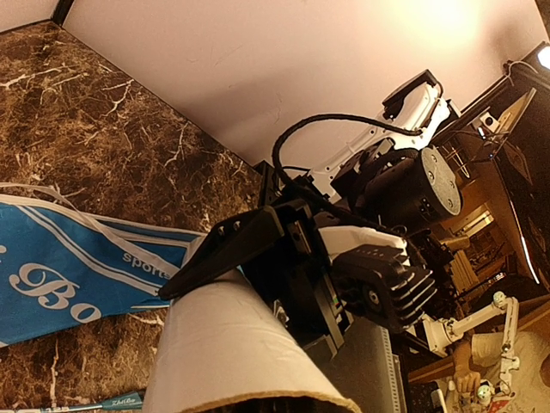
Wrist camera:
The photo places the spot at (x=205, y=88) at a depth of 27.5 inches.
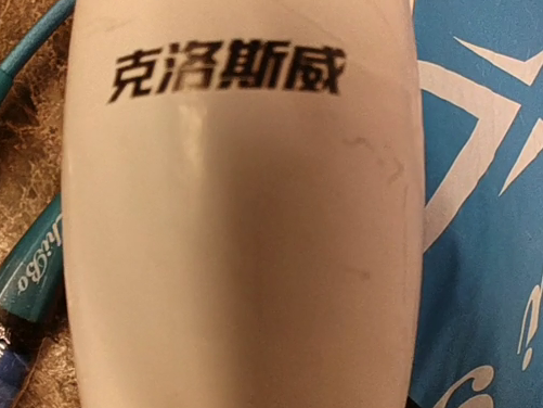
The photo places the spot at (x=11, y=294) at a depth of 3.0 inches.
